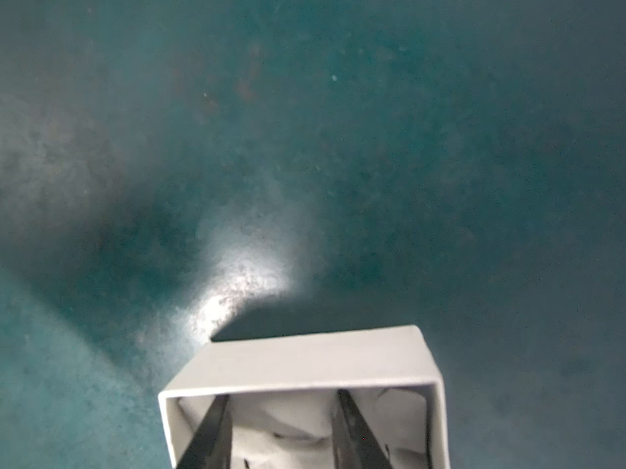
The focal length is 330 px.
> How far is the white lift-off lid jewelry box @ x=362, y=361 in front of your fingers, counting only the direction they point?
0.5 cm
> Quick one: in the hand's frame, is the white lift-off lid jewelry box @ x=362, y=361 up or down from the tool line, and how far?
Up by 1.4 cm
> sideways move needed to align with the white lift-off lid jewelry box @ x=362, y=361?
Right by 2.4 cm
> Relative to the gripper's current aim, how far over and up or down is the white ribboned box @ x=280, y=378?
Right by 0.1 cm, up by 1.0 cm
